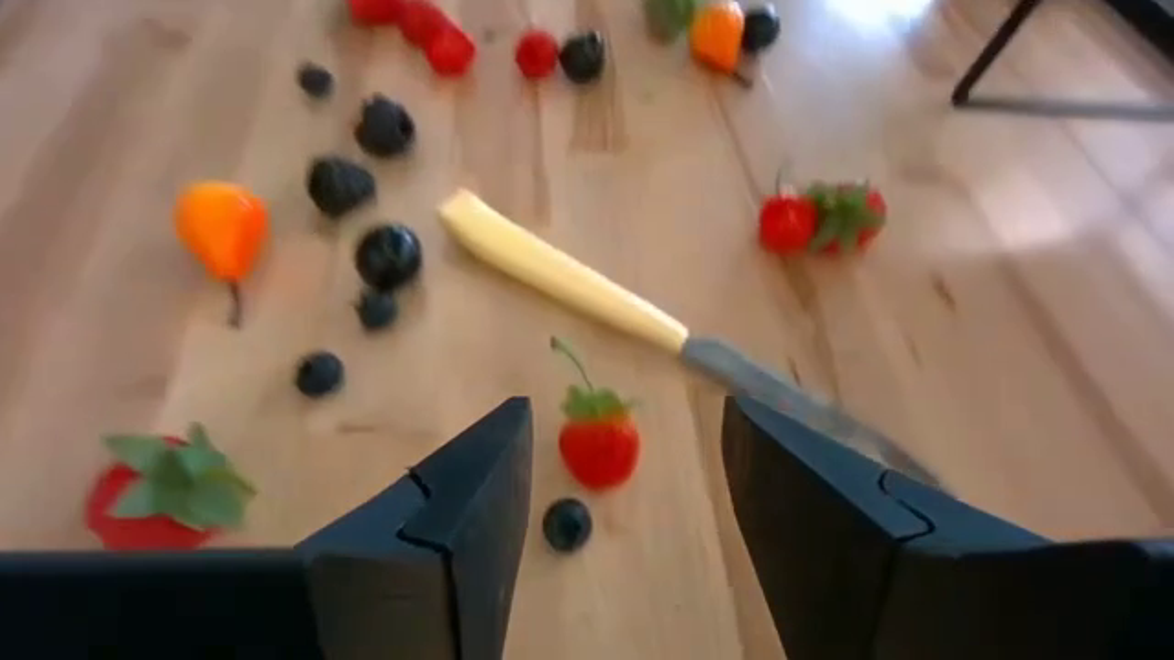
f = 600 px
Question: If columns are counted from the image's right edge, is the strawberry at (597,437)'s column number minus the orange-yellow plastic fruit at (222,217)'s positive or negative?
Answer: negative

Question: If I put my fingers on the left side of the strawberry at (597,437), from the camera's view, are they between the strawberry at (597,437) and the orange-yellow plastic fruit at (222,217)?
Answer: yes

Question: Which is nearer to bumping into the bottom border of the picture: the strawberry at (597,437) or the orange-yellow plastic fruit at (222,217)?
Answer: the strawberry

